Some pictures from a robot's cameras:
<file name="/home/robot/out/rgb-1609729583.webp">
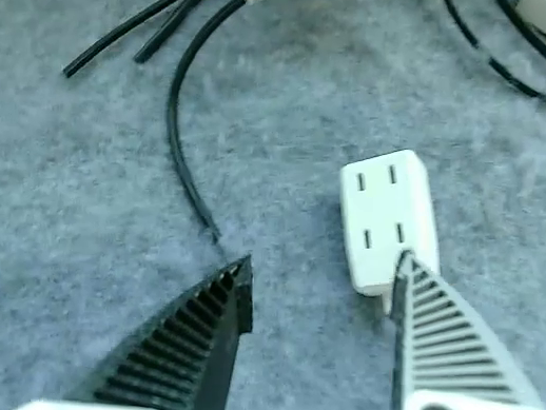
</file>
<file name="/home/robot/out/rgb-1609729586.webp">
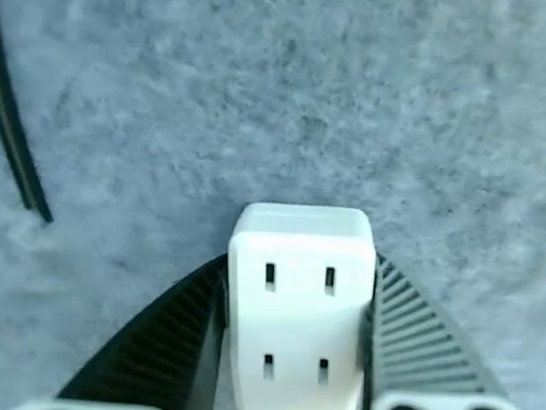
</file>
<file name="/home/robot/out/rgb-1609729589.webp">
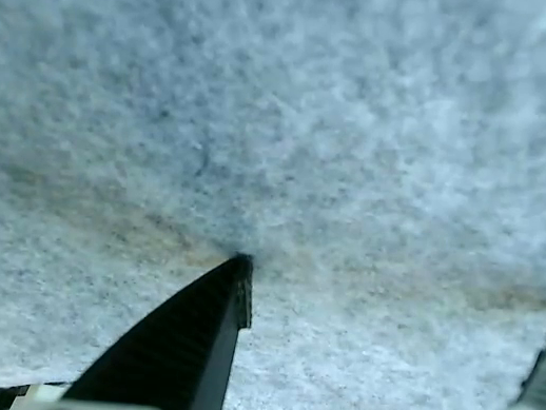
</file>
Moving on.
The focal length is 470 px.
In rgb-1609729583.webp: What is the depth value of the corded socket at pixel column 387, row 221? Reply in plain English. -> Maybe 6.8 inches.
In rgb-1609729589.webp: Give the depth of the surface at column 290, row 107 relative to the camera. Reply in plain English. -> The surface at column 290, row 107 sits about 3.2 inches away.
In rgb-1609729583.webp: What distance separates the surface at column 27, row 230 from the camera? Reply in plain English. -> Roughly 7.6 inches.
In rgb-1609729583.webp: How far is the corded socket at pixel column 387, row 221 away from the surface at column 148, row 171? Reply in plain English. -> Straight line: 4.0 inches.
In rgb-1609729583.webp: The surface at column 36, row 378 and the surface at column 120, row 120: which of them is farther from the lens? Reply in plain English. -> The more distant is the surface at column 120, row 120.
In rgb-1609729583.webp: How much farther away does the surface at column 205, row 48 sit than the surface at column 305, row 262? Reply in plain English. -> 1.6 inches more distance.
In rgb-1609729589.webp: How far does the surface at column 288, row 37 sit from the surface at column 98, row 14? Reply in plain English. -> I get 1.3 inches.
